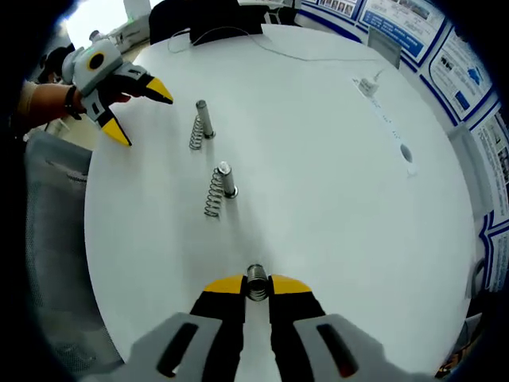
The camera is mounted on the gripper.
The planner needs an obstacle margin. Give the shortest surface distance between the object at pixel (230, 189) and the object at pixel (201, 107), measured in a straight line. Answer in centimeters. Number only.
7.3
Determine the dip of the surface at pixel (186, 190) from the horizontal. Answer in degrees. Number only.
0
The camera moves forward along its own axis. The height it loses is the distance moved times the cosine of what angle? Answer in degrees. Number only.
19
